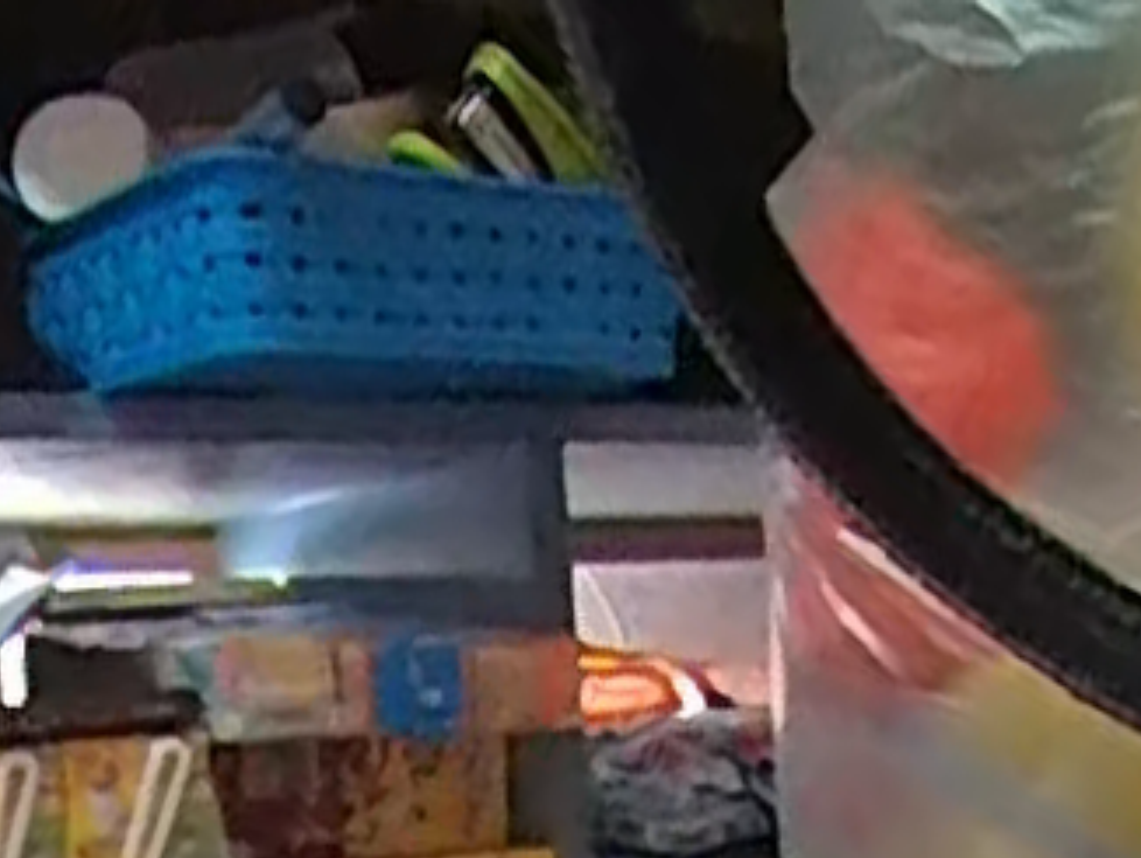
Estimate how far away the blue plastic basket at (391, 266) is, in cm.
76.1
